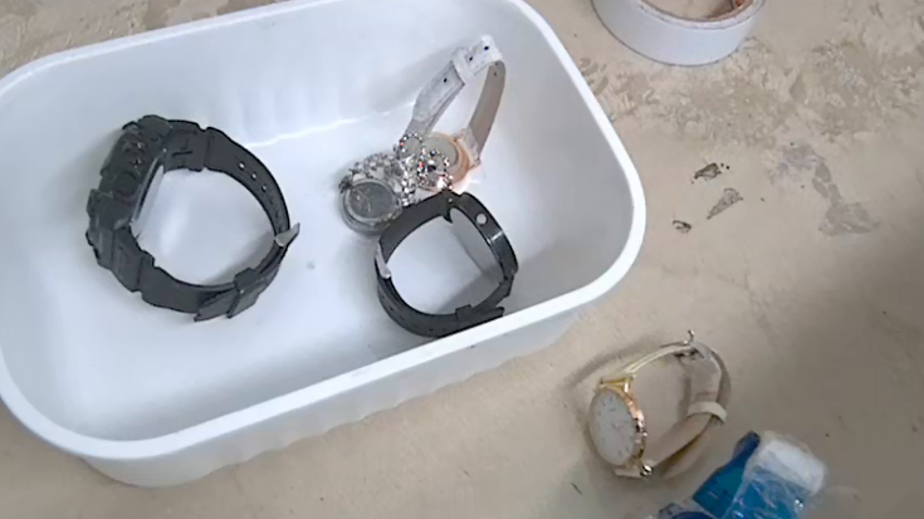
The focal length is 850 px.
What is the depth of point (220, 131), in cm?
35.8
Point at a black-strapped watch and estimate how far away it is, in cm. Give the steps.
Pixel: (155, 147)
Endpoints: (147, 300), (231, 139)
Size in pixels = sqrt((231 - 147)^2 + (300 - 139)^2) = 182 px
Actual size: about 7.7 cm
Depth = focal length * actual size / size in pixels = 850 * 7.7 / 182 = 36.0 cm
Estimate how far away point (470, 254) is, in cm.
37.5
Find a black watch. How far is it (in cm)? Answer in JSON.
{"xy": [482, 236], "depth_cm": 35.7}
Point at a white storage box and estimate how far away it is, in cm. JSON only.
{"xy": [155, 393], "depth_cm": 33.3}
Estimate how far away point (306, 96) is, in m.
0.383
